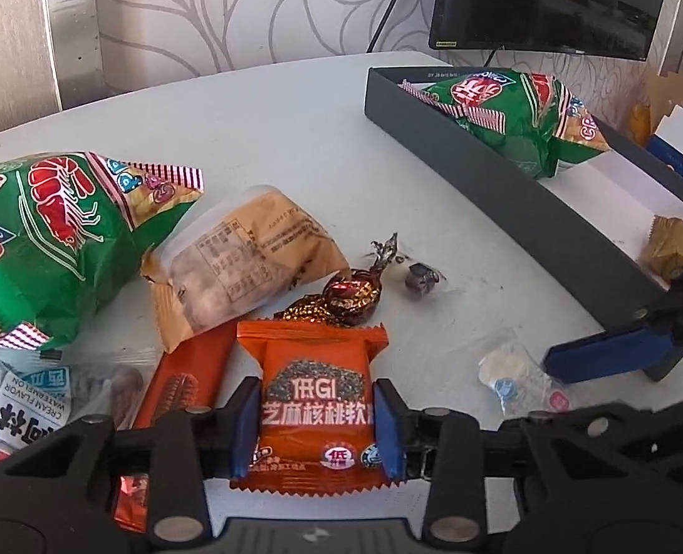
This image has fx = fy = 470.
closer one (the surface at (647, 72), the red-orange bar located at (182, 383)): The red-orange bar located at (182, 383).
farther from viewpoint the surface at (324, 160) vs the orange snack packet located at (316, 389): The surface at (324, 160).
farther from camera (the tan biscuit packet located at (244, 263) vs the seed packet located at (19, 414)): The tan biscuit packet.
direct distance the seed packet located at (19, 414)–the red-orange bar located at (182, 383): 6 cm.
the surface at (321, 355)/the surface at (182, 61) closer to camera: The surface at (321, 355).
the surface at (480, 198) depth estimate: 28 cm.
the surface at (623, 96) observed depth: 129 cm.
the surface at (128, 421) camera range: 14 cm.
